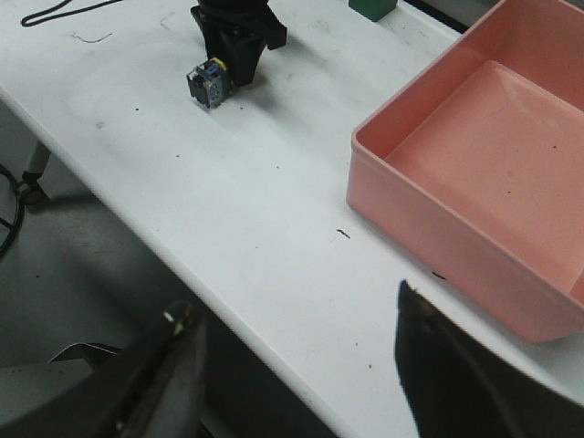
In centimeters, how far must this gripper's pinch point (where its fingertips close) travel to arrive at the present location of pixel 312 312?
29.3

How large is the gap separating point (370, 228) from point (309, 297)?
96 millimetres

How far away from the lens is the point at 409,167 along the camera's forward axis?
483 mm

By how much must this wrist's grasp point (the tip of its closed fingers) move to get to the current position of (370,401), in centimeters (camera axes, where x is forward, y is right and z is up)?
(25.2, 6.4, -12.5)

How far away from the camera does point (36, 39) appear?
1.800 feet

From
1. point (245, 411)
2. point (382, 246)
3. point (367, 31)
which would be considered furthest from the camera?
point (245, 411)

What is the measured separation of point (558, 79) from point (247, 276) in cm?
42.7

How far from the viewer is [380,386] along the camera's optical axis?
14.76 inches

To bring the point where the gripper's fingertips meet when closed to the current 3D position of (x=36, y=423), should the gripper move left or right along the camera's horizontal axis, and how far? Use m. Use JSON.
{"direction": "left", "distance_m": 0.039}

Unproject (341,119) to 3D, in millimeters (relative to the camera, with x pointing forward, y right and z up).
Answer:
(518, 61, 103)

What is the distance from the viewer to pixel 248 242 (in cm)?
43.4

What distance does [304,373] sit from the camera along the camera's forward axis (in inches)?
14.82

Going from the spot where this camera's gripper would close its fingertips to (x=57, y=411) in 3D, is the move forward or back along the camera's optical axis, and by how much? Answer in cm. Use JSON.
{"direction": "back", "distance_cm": 4.8}

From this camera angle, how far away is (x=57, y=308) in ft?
3.784

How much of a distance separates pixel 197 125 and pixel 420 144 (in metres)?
0.248

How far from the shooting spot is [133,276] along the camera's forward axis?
3.946ft

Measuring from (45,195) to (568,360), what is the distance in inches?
52.13

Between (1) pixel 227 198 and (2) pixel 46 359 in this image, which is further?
(2) pixel 46 359

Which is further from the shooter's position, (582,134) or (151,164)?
(582,134)

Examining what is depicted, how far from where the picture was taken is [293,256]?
1.407 feet

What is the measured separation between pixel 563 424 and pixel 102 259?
1.288 metres

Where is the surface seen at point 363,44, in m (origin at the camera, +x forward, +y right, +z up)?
(0.581, 0.096, 0.211)

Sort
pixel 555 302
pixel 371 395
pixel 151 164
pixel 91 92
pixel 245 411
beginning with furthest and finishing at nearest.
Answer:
pixel 245 411 > pixel 91 92 > pixel 151 164 > pixel 371 395 > pixel 555 302

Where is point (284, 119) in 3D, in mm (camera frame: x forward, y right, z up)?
(514, -6, 102)

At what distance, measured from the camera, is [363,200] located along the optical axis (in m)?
0.429

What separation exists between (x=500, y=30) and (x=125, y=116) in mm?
434
